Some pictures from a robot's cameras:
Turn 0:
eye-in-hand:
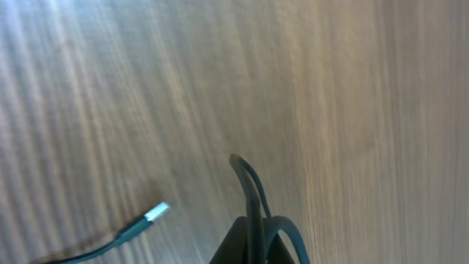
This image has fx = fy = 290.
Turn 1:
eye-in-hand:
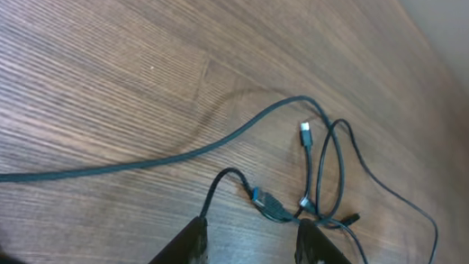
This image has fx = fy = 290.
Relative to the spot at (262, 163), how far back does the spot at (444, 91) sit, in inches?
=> 11.5
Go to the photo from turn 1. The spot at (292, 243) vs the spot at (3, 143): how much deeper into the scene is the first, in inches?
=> 4.4
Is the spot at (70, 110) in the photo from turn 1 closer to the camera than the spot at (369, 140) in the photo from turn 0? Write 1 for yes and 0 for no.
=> 1
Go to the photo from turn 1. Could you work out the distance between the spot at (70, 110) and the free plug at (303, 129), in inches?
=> 7.8
